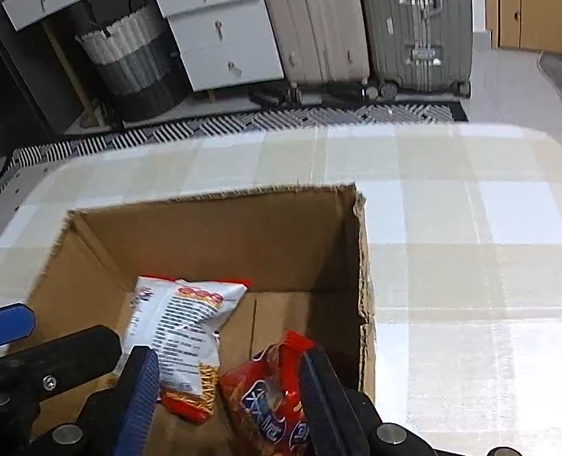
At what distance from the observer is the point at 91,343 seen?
0.449ft

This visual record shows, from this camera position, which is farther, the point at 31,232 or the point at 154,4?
the point at 154,4

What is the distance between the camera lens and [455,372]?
247 millimetres

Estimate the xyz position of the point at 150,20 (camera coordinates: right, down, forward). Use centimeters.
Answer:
(-49.7, -85.4, 142.3)

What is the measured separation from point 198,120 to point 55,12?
0.82 meters

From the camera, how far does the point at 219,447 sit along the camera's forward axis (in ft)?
0.77

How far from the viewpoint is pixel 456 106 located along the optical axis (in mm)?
1353

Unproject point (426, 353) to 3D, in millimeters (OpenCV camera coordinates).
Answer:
(104, 86, 262)

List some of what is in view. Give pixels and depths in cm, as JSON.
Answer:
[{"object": "red snack bag", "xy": [269, 409], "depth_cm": 21.3}, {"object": "table", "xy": [504, 265], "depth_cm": 29.7}, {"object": "open cardboard box", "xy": [313, 224], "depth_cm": 25.6}]

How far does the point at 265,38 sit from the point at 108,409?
58.29 inches

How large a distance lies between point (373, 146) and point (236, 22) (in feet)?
3.74

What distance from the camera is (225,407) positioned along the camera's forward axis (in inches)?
9.71

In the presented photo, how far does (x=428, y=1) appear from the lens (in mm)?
1112

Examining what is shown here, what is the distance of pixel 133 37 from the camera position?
141.8cm

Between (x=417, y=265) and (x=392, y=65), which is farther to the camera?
(x=392, y=65)

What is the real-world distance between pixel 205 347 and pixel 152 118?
163.3cm

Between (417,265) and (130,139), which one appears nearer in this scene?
(417,265)

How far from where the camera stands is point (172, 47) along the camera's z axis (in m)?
1.59
